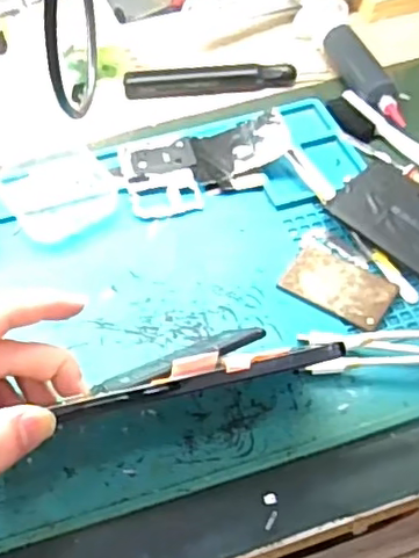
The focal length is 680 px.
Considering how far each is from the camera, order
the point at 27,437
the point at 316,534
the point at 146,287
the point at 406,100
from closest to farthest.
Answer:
the point at 27,437 < the point at 316,534 < the point at 146,287 < the point at 406,100

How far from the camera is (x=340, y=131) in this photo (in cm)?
48.3

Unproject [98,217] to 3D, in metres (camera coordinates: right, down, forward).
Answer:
(-0.071, -0.037, 0.428)

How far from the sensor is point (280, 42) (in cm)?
55.6

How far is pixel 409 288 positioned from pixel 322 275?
5.0 centimetres

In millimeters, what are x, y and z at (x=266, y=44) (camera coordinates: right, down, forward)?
(42, -179, 559)

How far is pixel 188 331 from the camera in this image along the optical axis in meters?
0.378

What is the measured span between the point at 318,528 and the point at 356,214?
191mm

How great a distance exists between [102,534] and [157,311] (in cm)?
13.3

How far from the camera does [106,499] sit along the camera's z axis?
313 millimetres

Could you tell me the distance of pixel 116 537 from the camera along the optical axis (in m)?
0.302

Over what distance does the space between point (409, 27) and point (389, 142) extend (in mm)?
146

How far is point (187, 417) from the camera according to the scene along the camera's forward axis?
343 mm

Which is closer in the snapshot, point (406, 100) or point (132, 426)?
point (132, 426)

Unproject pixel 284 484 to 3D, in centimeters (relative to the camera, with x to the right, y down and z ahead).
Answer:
(3.7, 10.1, 32.3)

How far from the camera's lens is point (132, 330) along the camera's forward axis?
1.240 ft

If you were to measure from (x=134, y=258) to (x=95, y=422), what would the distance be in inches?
4.45

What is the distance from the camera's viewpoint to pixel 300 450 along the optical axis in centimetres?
33.3

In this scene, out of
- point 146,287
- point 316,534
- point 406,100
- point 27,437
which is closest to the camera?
point 27,437

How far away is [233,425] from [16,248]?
17.5 centimetres

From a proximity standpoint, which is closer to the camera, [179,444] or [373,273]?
[179,444]

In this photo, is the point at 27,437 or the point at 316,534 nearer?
the point at 27,437

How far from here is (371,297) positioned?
392 millimetres
